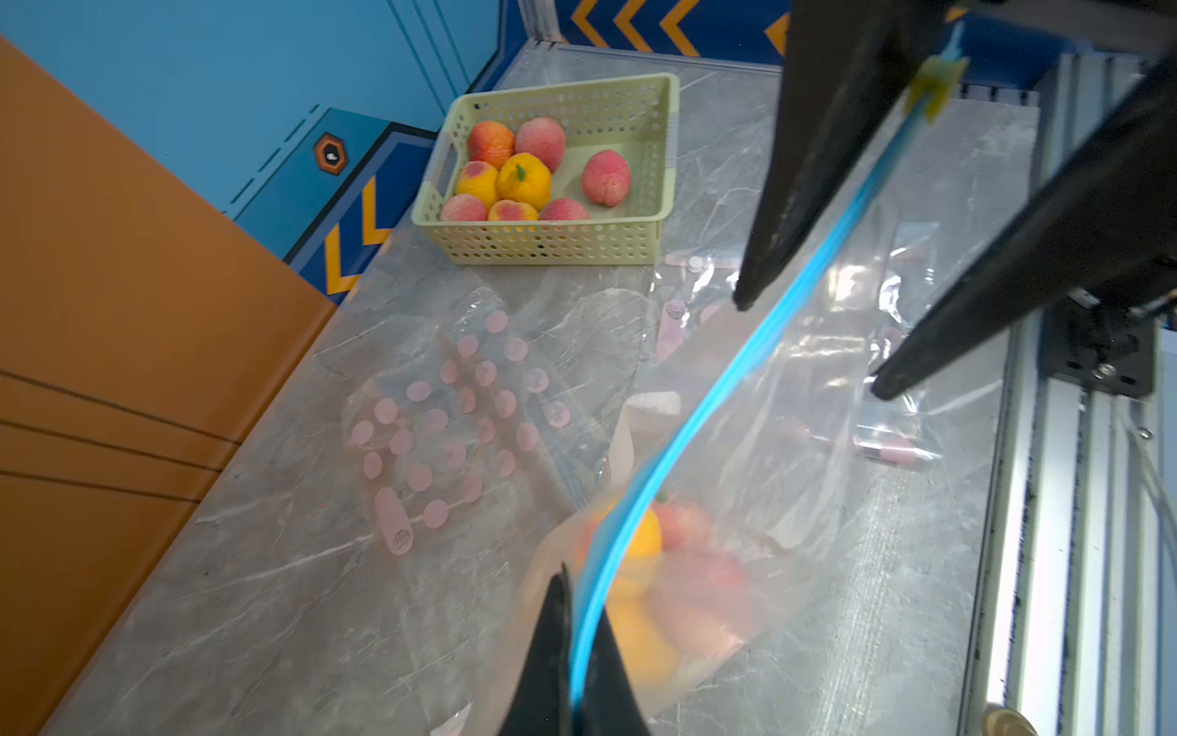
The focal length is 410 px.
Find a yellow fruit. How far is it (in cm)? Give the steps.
Position in the image: (525, 177)
Edges: (499, 171), (550, 187)
Apparent span = √((550 − 499)² + (187 − 171)²) = 53 px
Actual span ≈ 6.6 cm
Depth = focal length × actual span ÷ apparent span = 410 × 6.6 ÷ 53 = 51.1 cm
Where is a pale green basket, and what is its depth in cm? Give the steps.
Position in the image: (618, 113)
Edges: (545, 86), (545, 264)
Apparent span = 264 − 86 = 178 px
Actual span ≈ 22.3 cm
Depth = focal length × actual span ÷ apparent span = 410 × 22.3 ÷ 178 = 51.4 cm
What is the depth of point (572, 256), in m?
0.48
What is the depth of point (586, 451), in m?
0.41
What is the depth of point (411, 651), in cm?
37.1
